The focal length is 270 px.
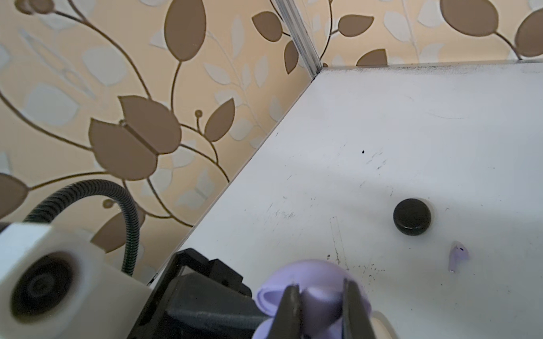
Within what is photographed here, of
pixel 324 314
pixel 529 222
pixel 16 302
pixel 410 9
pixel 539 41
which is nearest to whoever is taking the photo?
pixel 324 314

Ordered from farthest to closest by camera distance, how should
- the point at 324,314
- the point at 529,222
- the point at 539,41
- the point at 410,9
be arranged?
the point at 410,9 > the point at 539,41 > the point at 529,222 > the point at 324,314

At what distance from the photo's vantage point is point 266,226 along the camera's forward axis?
499mm

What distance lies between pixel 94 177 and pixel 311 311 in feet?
1.85

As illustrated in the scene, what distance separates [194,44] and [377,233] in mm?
514

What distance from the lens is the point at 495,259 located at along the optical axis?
0.892ft

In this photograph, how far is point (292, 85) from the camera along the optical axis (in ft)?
2.58

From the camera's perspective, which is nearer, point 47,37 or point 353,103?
point 47,37

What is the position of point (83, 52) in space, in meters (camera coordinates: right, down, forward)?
(-0.303, -0.185, 0.494)

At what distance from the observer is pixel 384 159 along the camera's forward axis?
44.0 centimetres

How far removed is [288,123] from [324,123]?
0.361ft

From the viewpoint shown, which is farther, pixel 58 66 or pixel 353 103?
pixel 353 103

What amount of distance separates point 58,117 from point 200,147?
0.789 ft

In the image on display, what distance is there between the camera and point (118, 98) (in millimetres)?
538

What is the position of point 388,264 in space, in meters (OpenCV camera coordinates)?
(0.156, 0.116, 0.339)

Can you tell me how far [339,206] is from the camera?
1.426 ft

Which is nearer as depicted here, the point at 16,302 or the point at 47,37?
the point at 16,302

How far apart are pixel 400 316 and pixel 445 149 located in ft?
0.80

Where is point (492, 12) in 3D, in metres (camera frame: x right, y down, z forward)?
(0.395, -0.264, 0.398)

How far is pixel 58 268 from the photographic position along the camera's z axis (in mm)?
121

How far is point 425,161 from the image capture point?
39.4 cm

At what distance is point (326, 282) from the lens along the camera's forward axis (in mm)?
106

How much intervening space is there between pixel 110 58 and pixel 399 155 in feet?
1.74
